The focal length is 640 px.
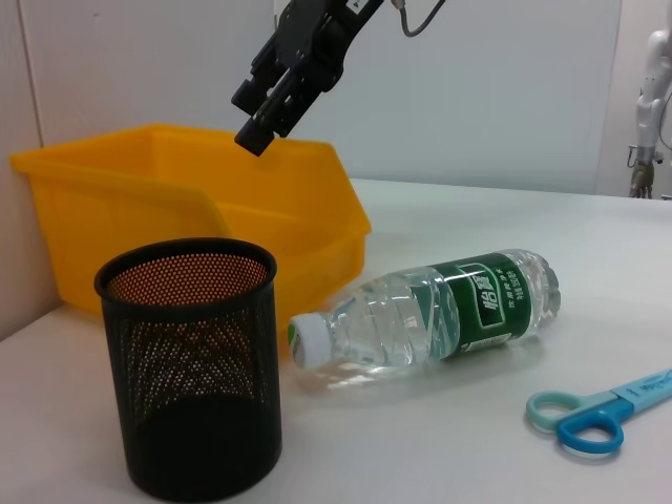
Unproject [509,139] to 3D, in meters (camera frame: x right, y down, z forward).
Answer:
(0.219, -0.140, 0.778)

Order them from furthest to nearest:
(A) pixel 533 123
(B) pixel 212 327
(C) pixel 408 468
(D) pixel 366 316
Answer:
(A) pixel 533 123, (D) pixel 366 316, (C) pixel 408 468, (B) pixel 212 327

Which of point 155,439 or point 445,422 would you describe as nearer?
point 155,439

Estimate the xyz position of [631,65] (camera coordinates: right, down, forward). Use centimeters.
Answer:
(103.0, -64.4, 220.0)

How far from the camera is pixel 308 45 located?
43.0cm

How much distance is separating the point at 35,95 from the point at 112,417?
0.246 metres

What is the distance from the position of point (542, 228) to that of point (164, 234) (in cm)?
40.1

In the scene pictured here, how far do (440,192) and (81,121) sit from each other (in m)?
0.424

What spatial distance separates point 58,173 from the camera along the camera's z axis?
43.5 cm

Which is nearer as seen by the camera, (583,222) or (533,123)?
(583,222)

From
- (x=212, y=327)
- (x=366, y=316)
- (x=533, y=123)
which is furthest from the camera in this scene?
(x=533, y=123)

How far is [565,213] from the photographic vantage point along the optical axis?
690 millimetres

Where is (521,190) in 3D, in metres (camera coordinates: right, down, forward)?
(0.232, -0.077, 0.774)

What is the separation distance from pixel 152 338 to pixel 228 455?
70mm

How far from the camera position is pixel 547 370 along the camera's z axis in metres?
0.406

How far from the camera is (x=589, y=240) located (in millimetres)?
613

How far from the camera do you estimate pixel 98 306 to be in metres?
0.478

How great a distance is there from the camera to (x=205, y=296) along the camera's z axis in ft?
1.149

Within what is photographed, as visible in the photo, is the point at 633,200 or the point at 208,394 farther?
the point at 633,200

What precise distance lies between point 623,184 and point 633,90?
0.335 meters

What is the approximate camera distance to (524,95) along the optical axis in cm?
75.5

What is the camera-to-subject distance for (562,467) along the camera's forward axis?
1.063ft

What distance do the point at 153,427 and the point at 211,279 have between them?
8.4 cm
